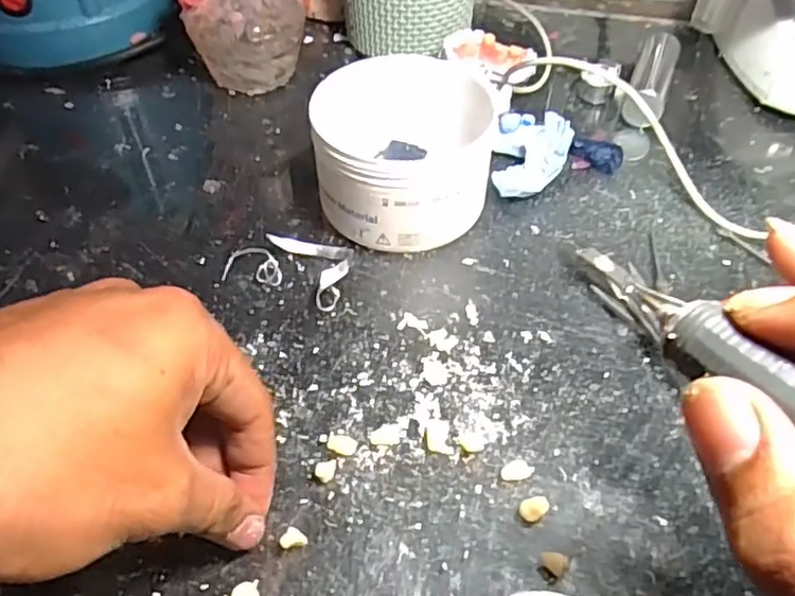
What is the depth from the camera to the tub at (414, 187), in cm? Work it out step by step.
Edges: (404, 54), (405, 253)
True span parallel to the image plane ≈ 10.4 cm
Apparent span = √((405 - 404)² + (253 - 54)²) = 199 px
Focal length ≈ 670 px
Depth = focal length × true span / apparent span = 670 × 10.4 / 199 = 35.0 cm
